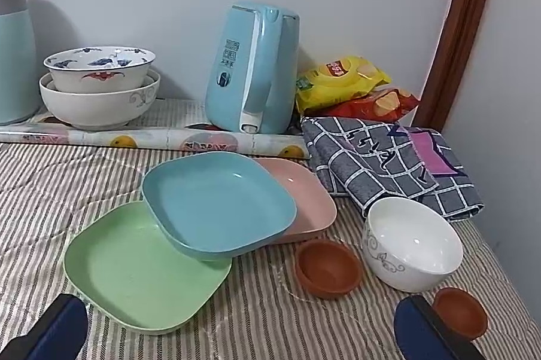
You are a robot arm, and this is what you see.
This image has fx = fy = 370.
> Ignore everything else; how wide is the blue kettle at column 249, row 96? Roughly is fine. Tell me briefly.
Looks like 129 mm.
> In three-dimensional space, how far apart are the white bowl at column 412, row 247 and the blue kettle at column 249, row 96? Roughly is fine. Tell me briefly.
Just about 294 mm.
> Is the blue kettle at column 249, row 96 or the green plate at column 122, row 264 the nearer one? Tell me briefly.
It's the green plate.
